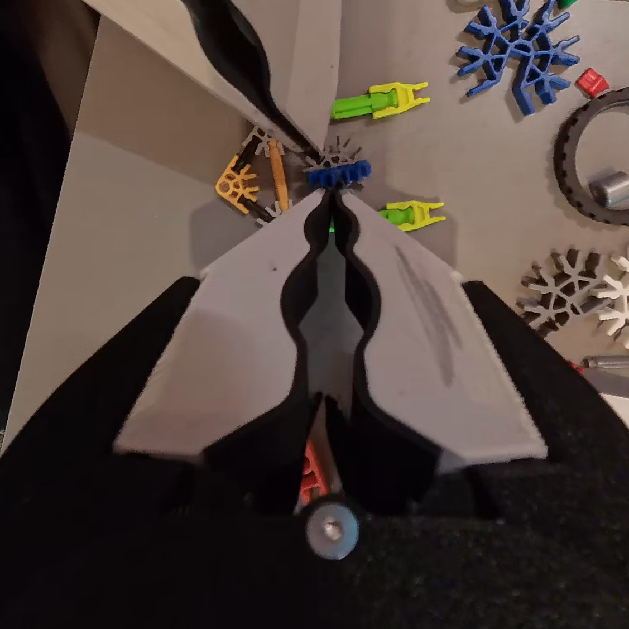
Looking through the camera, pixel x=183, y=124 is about 15 cm away.
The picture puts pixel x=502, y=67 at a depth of 13 cm.
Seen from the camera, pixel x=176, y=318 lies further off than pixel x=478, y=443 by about 2 cm.
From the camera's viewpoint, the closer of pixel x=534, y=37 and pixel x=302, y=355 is pixel x=302, y=355.
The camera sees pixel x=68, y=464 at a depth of 7 cm.
